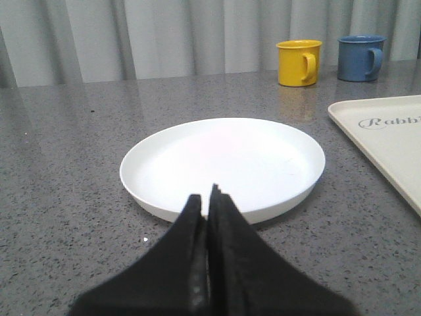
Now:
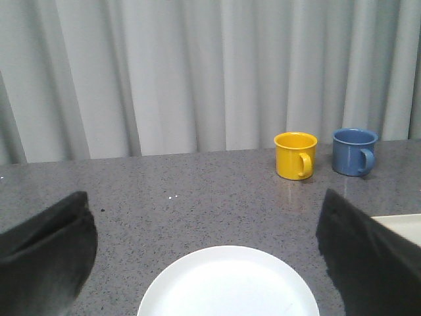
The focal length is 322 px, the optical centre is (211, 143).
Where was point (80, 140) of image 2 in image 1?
[72, 63]
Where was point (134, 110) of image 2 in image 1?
[128, 27]
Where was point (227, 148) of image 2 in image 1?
[227, 71]
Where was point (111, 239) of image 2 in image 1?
[100, 128]
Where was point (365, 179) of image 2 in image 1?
[373, 83]
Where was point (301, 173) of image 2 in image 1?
[304, 76]
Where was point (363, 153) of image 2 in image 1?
[371, 51]
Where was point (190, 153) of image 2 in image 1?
[187, 76]
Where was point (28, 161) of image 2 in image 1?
[18, 86]
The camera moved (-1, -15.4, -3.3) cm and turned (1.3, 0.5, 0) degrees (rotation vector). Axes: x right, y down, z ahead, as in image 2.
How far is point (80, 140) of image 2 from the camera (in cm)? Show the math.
Match in image 1: (72, 63)
Lens distortion: small
Without the rotation = (72, 63) rotated by (-1.3, -0.5, 0) degrees = (69, 70)
Shift in y = 70 - 140 = -70 px
Pixels from centre = 70 - 143 = -73 px
Depth = (focal length * move down - pixels from centre * move ahead) / shift = (322 * (-15.4) - (-73) * (-3.3)) / (-70) = (-4958.8 - 240.9) / (-70) = -5199.7 / (-70) = 74.3 cm
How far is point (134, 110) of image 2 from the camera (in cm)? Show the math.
Match in image 1: (128, 27)
Lens distortion: small
Without the rotation = (128, 27) rotated by (-1.3, -0.5, 0) degrees = (126, 35)
Shift in y = 35 - 110 = -75 px
Pixels from centre = 35 - 143 = -108 px
Depth = (focal length * move down - pixels from centre * move ahead) / shift = (322 * (-15.4) - (-108) * (-3.3)) / (-75) = (-4958.8 - 356.4) / (-75) = -5315.2 / (-75) = 70.9 cm
